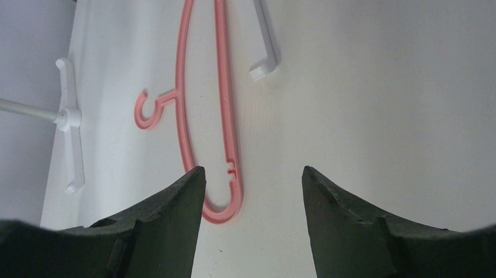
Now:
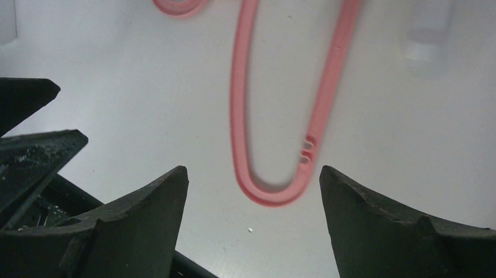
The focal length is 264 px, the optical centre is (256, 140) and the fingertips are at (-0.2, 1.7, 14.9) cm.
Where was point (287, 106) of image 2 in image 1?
[212, 146]
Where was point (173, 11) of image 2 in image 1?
[147, 126]
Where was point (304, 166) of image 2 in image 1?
[234, 181]
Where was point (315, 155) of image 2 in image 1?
[237, 170]
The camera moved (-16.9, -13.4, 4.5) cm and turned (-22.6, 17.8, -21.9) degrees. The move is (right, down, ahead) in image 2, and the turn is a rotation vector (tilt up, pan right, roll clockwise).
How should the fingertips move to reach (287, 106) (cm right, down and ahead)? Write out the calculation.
Match in image 1: (212, 146)
Lens distortion: small
Corrected for the turn = (212, 146) rotated by (22.6, -17.8, 21.9) degrees = (136, -6)
Disparity in x = 136 − 287 = -151 px
Pixels from centre = 136 − 256 = -120 px
Depth = (focal length × move right − pixels from centre × move ahead) ÷ disparity = (264 × (-16.9) − (-120) × 4.5) ÷ (-151) = (-4461.6 − (-540)) ÷ (-151) = -3921.6 ÷ (-151) = 26.0 cm
Right of the camera = (x − centre x) × depth ÷ focal length = (287 − 256) × 26.0 ÷ 264 = 3.1 cm
Down from the camera = (y − centre y) × depth ÷ focal length = (106 − 140) × 26.0 ÷ 264 = -3.3 cm
Offset = (right, down, depth) − fingertips = (3.1, -3.3, 26.0) − (-0.2, 1.7, 14.9) = (3.3, -5.0, 11.1) cm
Would the fingertips close on that exact spot? no
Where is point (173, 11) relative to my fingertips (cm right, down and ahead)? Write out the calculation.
Match in image 1: (147, 126)
Lens distortion: small
Corrected for the turn = (147, 126) rotated by (22.6, -17.8, 21.9) degrees = (48, -81)
Disparity in x = 48 − 173 = -125 px
Pixels from centre = 48 − 256 = -208 px
Depth = (focal length × move right − pixels from centre × move ahead) ÷ disparity = (264 × (-16.9) − (-208) × 4.5) ÷ (-125) = (-4461.6 − (-936)) ÷ (-125) = -3525.6 ÷ (-125) = 28.2 cm
Right of the camera ≈ -9.0 cm
Down from the camera ≈ -13.9 cm
Offset = (right, down, depth) − fingertips = (-9.0, -13.9, 28.2) − (-0.2, 1.7, 14.9) = (-8.8, -15.6, 13.3) cm
Would the fingertips close on that exact spot? no
